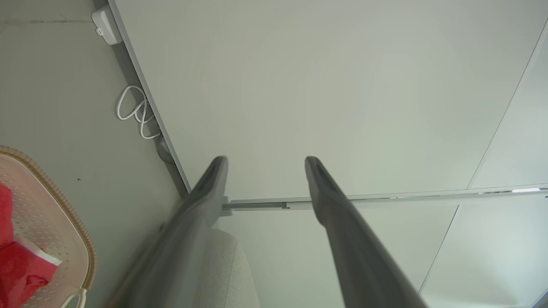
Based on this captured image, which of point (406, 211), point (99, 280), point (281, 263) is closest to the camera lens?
point (99, 280)

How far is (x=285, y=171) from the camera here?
853mm

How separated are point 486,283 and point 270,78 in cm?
174.5

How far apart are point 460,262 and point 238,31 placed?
5.019ft

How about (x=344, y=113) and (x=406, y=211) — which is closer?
(x=344, y=113)

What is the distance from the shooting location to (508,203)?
838 mm

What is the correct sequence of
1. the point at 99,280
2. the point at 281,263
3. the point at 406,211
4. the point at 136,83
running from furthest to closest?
the point at 281,263 → the point at 406,211 → the point at 136,83 → the point at 99,280

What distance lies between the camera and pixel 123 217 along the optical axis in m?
0.643

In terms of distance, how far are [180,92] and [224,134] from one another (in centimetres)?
20.3

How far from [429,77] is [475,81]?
15.1 cm

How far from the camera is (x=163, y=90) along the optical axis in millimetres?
691

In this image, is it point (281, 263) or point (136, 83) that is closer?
point (136, 83)

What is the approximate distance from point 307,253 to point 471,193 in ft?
2.628

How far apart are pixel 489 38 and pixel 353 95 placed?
400 millimetres

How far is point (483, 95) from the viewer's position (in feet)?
2.110

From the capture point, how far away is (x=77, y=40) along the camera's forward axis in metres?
0.525

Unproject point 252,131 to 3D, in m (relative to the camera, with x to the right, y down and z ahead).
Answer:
(-0.078, -0.055, 0.761)

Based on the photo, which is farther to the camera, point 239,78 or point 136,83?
point 136,83

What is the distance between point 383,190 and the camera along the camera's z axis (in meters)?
0.876

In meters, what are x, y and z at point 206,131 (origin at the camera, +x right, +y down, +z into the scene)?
(-0.250, -0.059, 0.767)

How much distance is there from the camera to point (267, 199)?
0.945 m

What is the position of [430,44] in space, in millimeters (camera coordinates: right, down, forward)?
(447, -293, 581)

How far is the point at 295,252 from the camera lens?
1.138 m
